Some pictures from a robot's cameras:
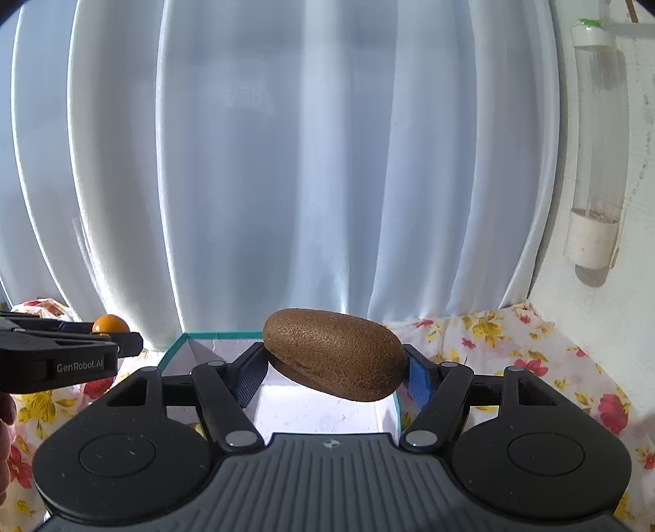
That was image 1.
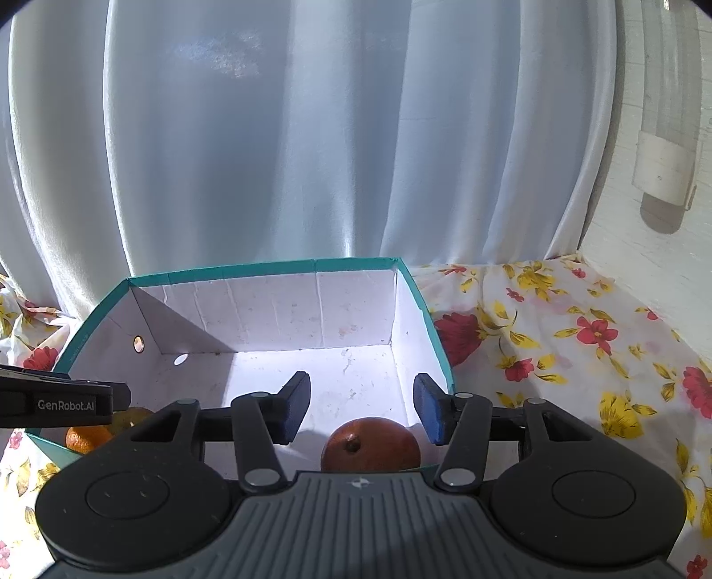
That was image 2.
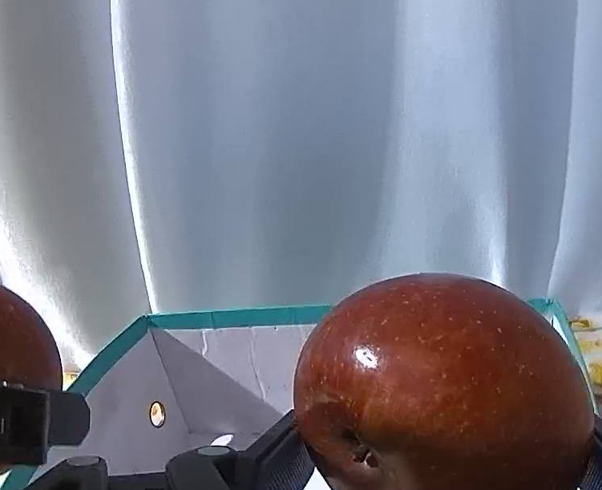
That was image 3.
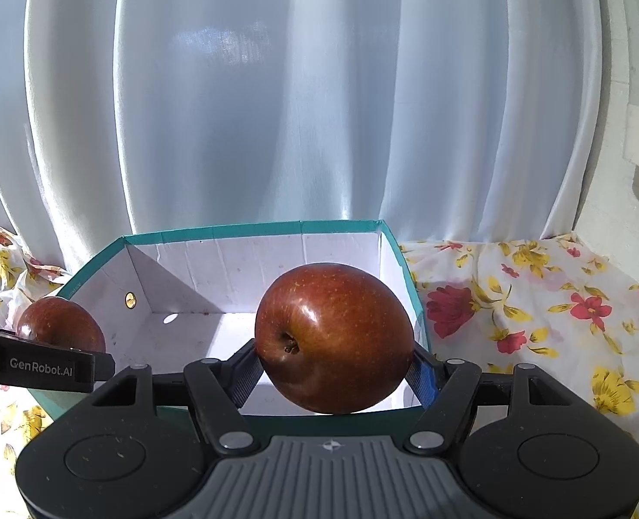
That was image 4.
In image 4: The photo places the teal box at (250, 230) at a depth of 30 cm.
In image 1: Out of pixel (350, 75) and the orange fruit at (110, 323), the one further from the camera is pixel (350, 75).
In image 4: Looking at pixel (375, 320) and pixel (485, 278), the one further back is pixel (485, 278).
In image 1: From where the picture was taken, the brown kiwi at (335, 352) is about 11 cm away.
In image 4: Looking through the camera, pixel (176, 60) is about 30 cm away.
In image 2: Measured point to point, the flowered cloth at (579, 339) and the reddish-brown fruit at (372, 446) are 31 cm apart.
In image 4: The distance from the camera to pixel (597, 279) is 35 cm.
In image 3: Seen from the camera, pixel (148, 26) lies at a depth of 41 cm.
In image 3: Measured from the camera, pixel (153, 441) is 40 cm away.
